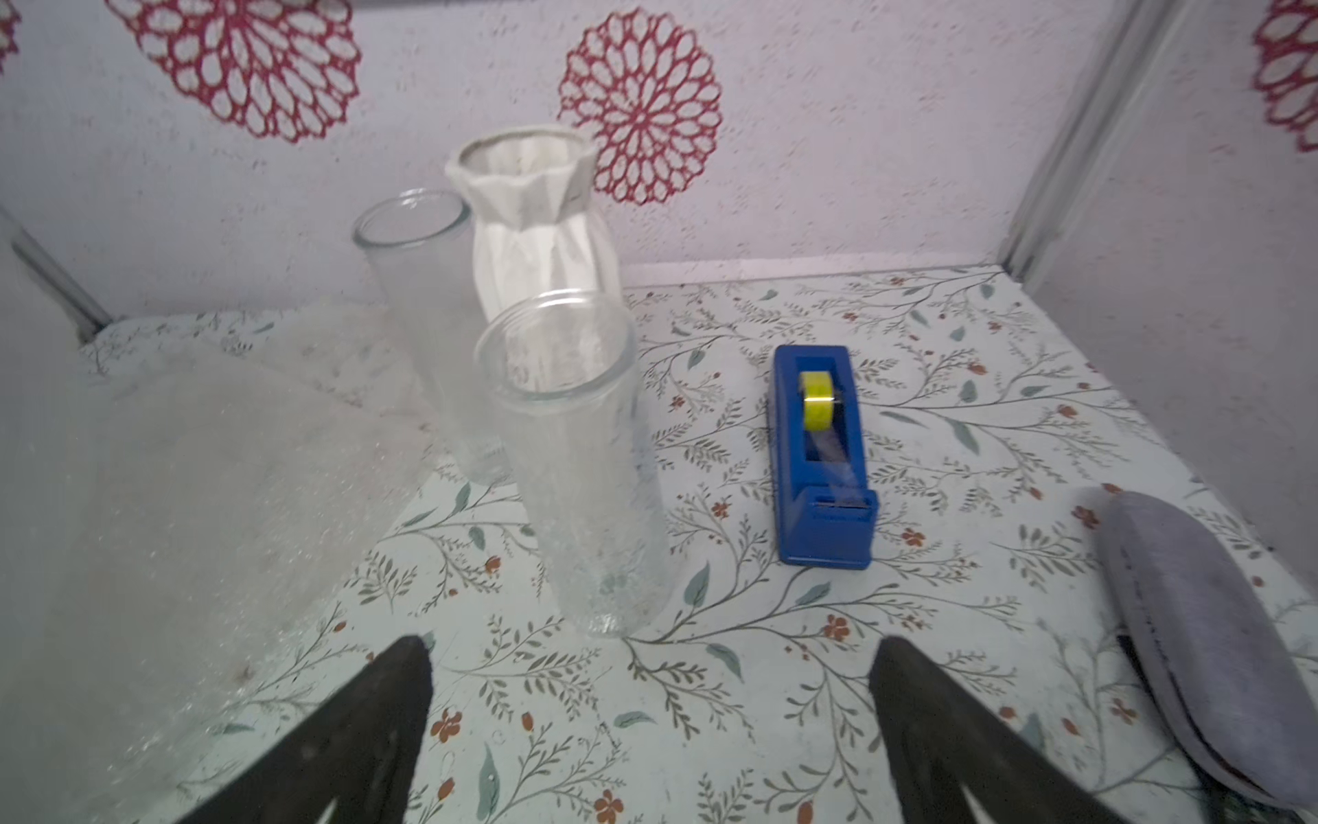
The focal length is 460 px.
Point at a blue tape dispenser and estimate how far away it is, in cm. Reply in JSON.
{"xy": [826, 505], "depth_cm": 28.2}
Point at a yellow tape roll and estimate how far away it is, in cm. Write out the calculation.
Position in the image: (817, 382)
Endpoints: (815, 371), (821, 430)
Size in pixels = √((821 - 815)² + (430 - 371)²) = 59 px
Physical size ≈ 4.0 cm
Depth = focal length · physical size / size in pixels = 460 · 4.0 / 59 = 31.2 cm
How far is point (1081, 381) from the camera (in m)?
0.42
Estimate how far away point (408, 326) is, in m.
0.29
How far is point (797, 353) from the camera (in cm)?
37.0
